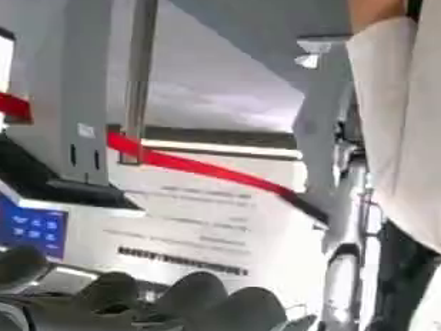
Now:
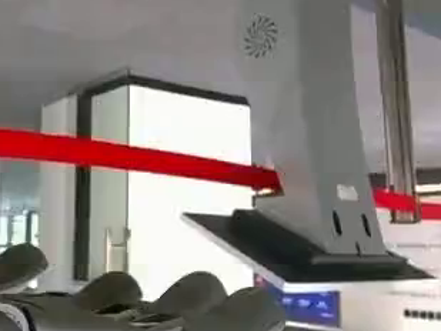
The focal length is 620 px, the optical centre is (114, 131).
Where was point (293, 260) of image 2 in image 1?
[31, 180]
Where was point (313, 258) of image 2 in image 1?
[48, 181]
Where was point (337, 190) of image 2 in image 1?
[78, 127]
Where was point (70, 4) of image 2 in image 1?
out of view
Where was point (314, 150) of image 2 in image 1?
[65, 89]
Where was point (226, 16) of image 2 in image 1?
out of view
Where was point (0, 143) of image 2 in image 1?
out of view
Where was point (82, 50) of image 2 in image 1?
out of view
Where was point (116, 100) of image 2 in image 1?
out of view
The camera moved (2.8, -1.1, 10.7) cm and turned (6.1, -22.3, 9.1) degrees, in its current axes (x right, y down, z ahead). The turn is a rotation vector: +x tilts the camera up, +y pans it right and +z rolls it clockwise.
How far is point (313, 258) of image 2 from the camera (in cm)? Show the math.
Same point in image 1: (48, 181)
Lens distortion: small
Without the rotation = (48, 181) rotated by (-6.1, 22.3, -9.1) degrees = (309, 242)
Disparity in y = 242 − 258 = -16 px
Pixels from centre = 242 − 131 = 111 px
Depth = (focal length × move down − pixels from centre × move ahead) ÷ disparity = (620 × (-1.1) − 111 × 10.7) ÷ (-16) = (-682 − 1187.7) ÷ (-16) = -1869.7 ÷ (-16) = 116.9 cm
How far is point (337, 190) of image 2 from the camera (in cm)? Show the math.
Same point in image 1: (78, 127)
Lens distortion: small
Without the rotation = (78, 127) rotated by (-6.1, 22.3, -9.1) degrees = (332, 181)
Disparity in y = 181 − 190 = -9 px, too small to triangulate
Depth by eye ≈ 124.4 cm
